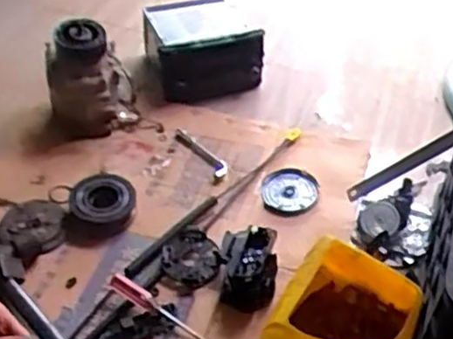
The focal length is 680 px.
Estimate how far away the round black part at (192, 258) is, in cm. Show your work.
Opposite edges: (168, 279), (214, 242)
Real size ≈ 8.8 cm
Size in the image = √((214 − 168)² + (279 − 242)²) = 59 px
Depth = focal length × real size ÷ size in the image = 680 × 8.8 ÷ 59 = 101.4 cm
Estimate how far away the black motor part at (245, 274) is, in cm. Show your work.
Opposite edges: (250, 225), (247, 312)
Real size ≈ 12.8 cm
Size in the image = √((250 − 247)² + (312 − 225)²) = 87 px
Depth = focal length × real size ÷ size in the image = 680 × 12.8 ÷ 87 = 100.0 cm
